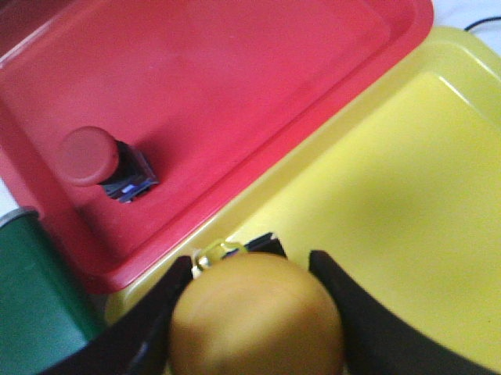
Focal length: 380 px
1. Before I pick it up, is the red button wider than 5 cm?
no
